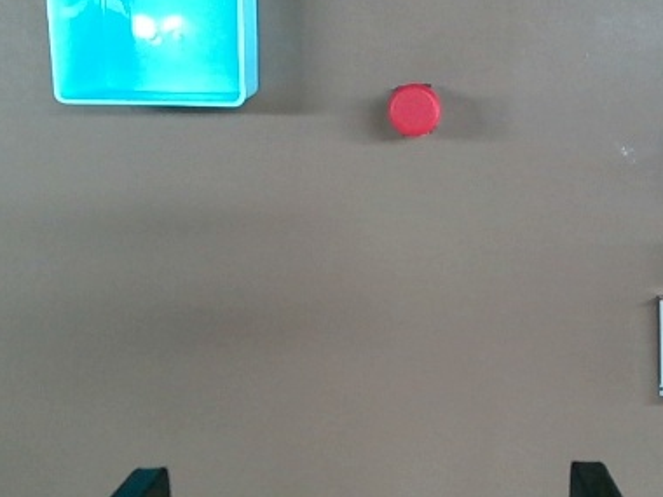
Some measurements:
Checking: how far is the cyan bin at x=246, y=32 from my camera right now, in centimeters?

52.3cm

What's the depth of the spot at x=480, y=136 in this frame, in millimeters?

565mm

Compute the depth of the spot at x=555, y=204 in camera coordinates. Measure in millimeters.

568mm

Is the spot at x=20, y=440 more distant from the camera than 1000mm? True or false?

false

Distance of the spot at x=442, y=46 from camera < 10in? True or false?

false

